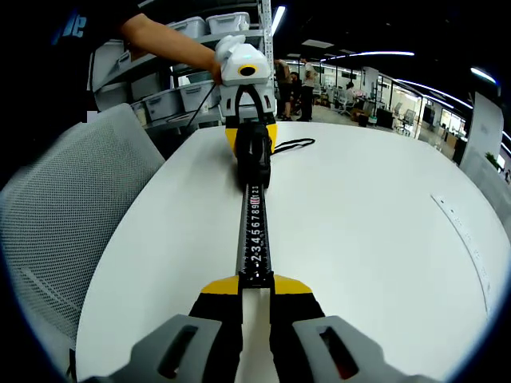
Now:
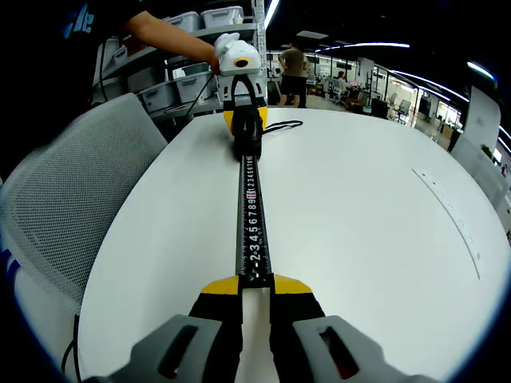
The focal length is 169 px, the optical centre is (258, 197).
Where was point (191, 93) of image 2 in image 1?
[195, 102]
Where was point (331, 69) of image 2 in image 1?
[336, 79]
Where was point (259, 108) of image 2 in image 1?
[268, 126]
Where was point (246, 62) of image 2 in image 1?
[253, 70]
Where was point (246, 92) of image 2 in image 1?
[252, 103]
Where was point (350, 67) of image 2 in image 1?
[354, 76]
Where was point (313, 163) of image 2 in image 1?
[330, 195]
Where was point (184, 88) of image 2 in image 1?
[188, 96]
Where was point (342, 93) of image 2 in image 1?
[348, 103]
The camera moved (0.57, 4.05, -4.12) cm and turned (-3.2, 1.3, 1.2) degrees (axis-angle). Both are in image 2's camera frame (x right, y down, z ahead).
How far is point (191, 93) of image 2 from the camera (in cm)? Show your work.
In image 1: (195, 102)
Lens distortion: too large to triangulate
Depth by eye ~ 108.9 cm
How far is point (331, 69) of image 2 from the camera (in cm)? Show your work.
In image 1: (336, 79)
Lens distortion: too large to triangulate
Depth by eye ~ 389.2 cm
